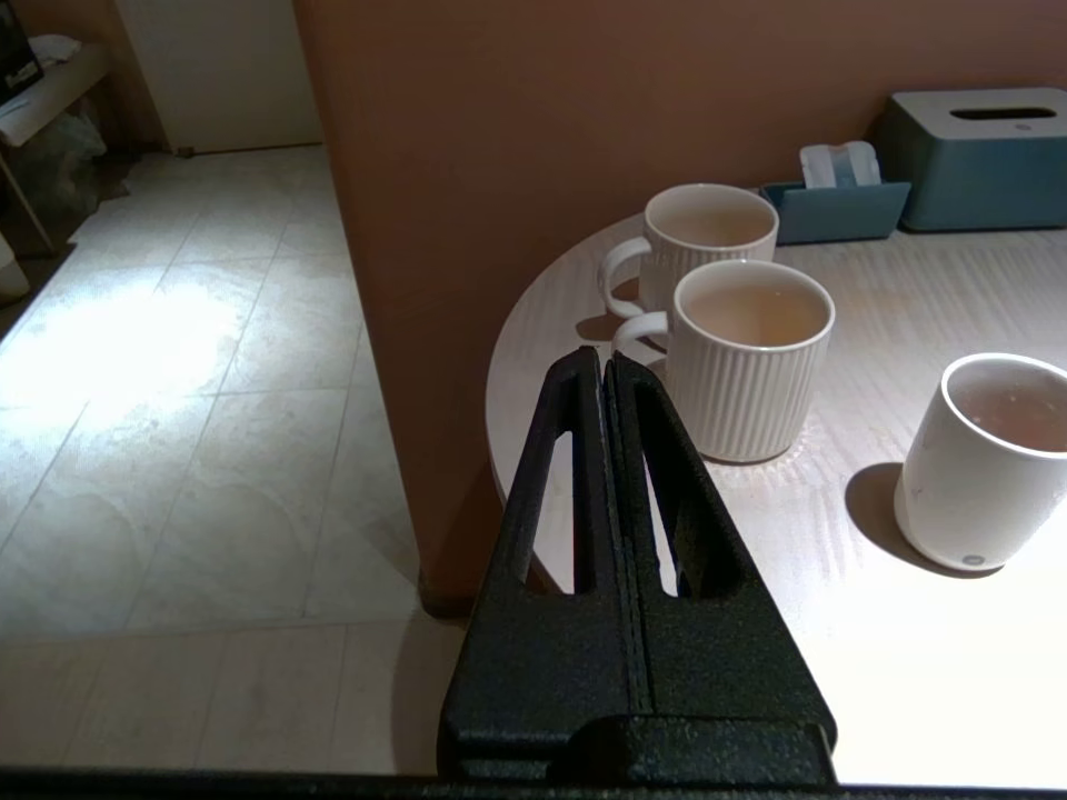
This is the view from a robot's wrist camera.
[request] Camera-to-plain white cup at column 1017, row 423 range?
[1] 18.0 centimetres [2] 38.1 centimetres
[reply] [2]
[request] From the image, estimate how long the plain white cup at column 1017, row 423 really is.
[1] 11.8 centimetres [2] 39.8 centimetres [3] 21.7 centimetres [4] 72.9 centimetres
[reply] [1]
